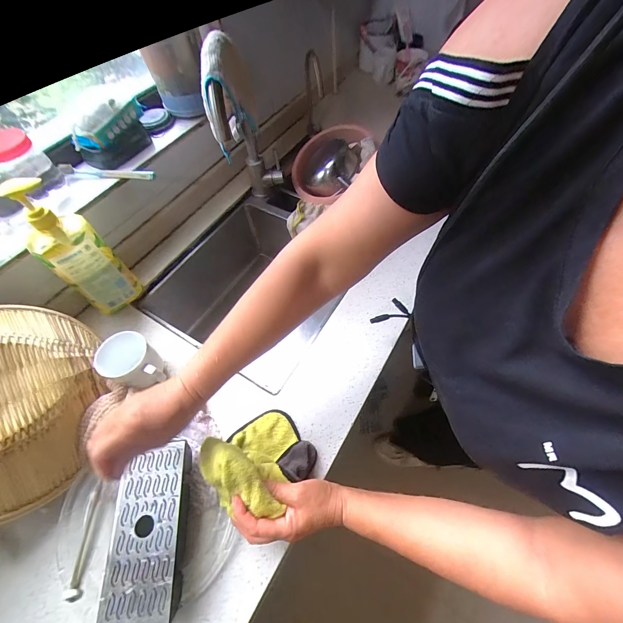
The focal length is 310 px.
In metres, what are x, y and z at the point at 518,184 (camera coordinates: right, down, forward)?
(0.119, -0.073, 0.177)

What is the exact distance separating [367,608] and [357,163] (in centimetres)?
138.8

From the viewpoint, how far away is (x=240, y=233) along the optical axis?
2.749 ft

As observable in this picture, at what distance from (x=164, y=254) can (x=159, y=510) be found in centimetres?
55.6

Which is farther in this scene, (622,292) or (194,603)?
(194,603)

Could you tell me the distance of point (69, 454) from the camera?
17.50 inches

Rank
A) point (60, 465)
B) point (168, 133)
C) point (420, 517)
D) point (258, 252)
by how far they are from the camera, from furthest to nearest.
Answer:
1. point (258, 252)
2. point (168, 133)
3. point (60, 465)
4. point (420, 517)

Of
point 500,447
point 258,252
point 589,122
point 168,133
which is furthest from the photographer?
point 258,252

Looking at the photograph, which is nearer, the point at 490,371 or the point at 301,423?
the point at 490,371

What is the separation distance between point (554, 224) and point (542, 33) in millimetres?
95

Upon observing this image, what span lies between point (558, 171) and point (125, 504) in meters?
0.554

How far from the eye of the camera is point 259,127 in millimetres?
873

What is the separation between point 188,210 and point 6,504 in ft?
2.068

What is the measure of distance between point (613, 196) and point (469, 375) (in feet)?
0.510

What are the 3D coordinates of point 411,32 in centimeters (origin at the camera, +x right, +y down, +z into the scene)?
(29.2, -80.9, 89.5)

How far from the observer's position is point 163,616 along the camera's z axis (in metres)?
0.353

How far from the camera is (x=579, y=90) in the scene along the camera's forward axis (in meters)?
0.147

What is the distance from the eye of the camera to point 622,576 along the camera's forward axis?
0.201 m

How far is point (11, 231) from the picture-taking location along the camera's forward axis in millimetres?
544

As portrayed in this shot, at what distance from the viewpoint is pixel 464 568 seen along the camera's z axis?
298 millimetres

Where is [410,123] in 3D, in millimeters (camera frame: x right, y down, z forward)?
(68, -130, 213)

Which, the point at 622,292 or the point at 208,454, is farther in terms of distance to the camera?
the point at 208,454

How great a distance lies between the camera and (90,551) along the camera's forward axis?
0.412 metres
